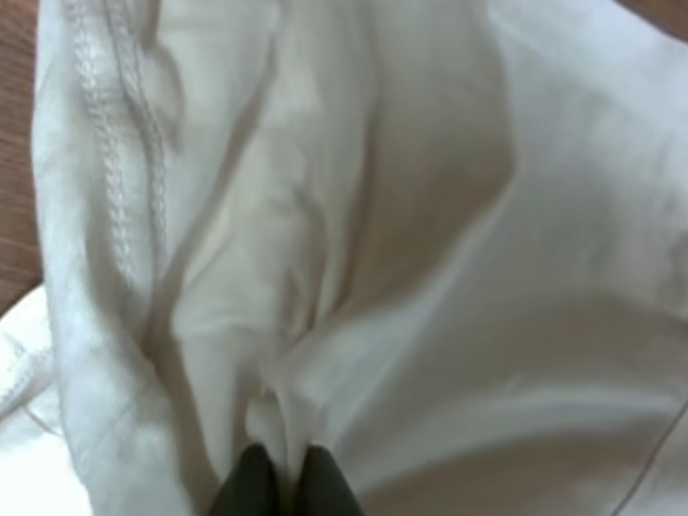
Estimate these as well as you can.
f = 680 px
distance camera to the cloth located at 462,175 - 20.0 cm
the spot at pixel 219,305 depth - 17.4 cm
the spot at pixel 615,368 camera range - 24.1 cm
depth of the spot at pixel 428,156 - 19.5 cm
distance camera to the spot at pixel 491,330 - 21.9 cm
